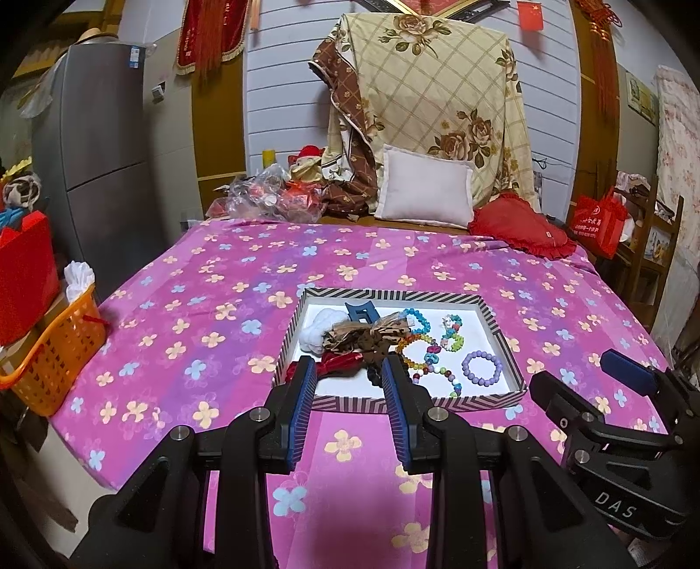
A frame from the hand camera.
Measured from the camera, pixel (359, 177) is one hundred four centimetres away.
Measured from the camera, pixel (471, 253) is seventy centimetres away.
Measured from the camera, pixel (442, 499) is five centimetres away.
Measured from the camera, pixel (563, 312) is forty-eight centimetres away.
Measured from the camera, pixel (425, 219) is one hundred centimetres away.
